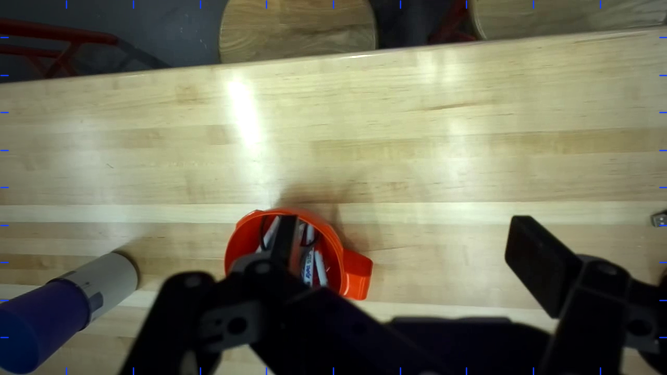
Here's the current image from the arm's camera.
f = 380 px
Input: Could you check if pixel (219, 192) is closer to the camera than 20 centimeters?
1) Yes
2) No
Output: 2
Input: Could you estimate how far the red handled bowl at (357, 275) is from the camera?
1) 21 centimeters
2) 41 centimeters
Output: 2
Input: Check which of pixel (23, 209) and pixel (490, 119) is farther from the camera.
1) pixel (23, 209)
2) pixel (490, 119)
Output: 1
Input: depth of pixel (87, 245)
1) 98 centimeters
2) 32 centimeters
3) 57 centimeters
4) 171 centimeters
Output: 3
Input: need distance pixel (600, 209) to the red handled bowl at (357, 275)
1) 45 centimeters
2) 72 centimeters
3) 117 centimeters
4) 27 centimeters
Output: 4
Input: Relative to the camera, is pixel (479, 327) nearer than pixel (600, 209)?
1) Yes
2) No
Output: 1
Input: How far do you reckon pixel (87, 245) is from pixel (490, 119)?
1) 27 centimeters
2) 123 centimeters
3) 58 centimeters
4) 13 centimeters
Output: 3
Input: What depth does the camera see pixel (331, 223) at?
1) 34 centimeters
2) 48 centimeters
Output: 2
